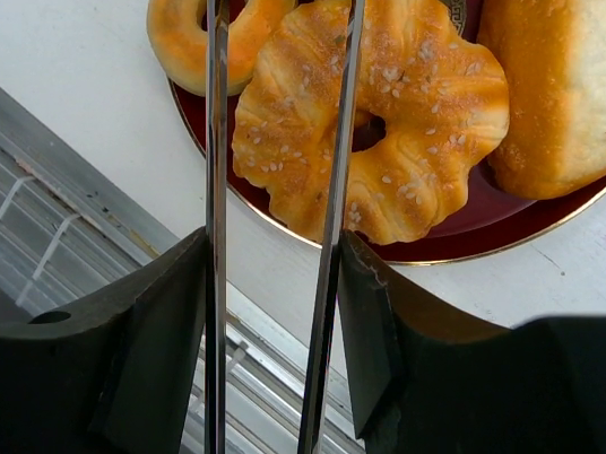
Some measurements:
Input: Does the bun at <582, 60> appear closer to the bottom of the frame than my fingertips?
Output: No.
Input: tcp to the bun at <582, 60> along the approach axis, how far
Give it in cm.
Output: Roughly 9.3 cm.
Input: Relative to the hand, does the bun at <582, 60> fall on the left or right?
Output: Looks like right.
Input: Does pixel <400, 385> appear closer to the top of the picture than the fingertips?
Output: No.
